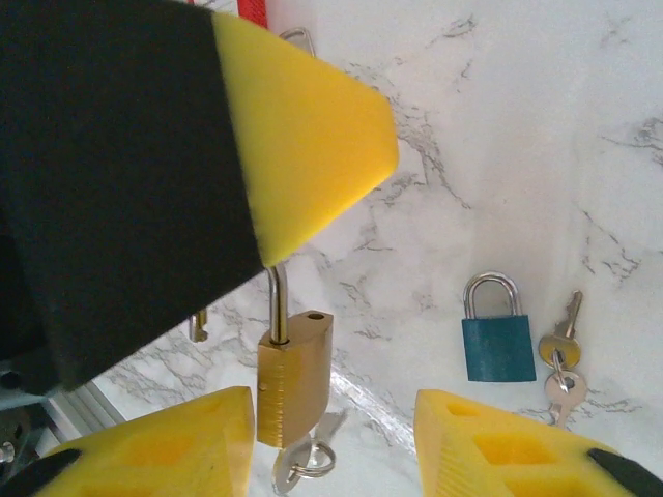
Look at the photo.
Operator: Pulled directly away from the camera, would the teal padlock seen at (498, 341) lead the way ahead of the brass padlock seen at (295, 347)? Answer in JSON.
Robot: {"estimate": "yes"}
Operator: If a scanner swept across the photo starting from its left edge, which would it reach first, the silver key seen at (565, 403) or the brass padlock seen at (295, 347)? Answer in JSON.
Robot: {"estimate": "the brass padlock"}
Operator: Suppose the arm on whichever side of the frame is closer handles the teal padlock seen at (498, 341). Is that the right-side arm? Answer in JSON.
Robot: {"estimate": "yes"}
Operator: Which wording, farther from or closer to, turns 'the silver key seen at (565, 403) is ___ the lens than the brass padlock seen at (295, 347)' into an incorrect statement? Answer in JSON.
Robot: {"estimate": "closer to"}
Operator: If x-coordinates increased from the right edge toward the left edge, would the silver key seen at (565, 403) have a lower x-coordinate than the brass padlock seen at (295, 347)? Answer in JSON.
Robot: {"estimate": "yes"}
